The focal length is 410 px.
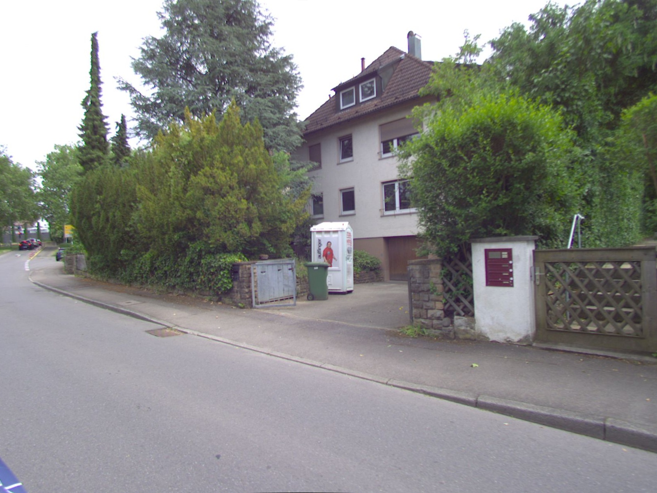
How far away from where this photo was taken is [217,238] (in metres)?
9.83

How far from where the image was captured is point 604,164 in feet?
17.8

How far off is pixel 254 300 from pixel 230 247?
4.49 feet

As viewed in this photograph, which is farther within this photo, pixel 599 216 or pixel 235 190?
pixel 235 190

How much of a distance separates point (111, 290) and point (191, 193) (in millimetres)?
8081

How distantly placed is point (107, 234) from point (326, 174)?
39.8ft

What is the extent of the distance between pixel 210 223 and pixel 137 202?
3.51 m

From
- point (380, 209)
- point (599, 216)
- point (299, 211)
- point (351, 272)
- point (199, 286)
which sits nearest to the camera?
point (599, 216)

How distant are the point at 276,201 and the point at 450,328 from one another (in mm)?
6231

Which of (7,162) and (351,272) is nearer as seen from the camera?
(351,272)

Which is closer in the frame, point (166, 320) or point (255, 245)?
point (166, 320)

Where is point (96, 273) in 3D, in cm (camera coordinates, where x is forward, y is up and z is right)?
(1664, -112, -973)

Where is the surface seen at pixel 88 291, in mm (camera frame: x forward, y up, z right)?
(17056, -1893, -10332)

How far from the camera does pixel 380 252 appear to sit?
20.5 meters

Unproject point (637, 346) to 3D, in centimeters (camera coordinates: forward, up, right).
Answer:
(550, -124, 394)

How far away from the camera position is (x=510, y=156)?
18.3 ft

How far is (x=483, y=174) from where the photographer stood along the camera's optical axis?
6102mm

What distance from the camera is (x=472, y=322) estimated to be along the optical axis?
5.89m

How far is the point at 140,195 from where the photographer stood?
13.8 meters

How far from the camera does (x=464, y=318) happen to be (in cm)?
609

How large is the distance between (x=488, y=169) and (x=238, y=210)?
6.49 metres

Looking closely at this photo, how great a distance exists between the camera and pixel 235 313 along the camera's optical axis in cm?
968

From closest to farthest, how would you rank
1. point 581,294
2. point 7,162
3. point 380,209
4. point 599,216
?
point 581,294 → point 599,216 → point 380,209 → point 7,162
